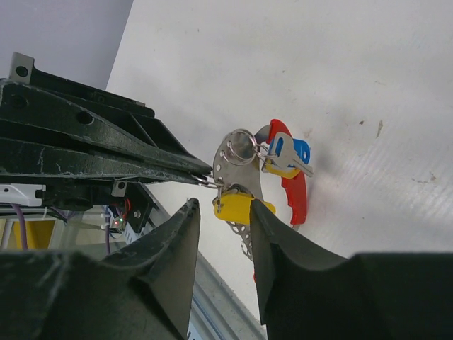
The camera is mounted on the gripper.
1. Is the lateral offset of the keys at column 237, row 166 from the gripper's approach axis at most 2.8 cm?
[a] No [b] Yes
b
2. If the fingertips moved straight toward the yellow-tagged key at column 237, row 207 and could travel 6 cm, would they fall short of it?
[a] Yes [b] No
b
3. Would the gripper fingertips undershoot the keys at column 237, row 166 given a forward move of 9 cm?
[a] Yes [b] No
b
